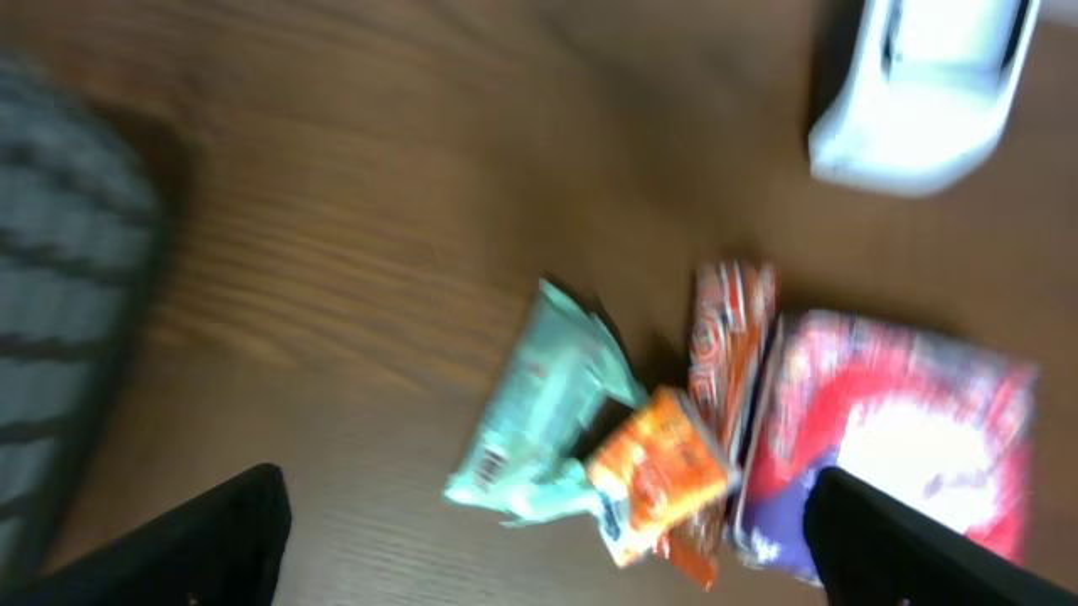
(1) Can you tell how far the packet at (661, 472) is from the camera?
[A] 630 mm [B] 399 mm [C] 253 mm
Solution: C
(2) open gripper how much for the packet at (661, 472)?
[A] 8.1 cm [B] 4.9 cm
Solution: B
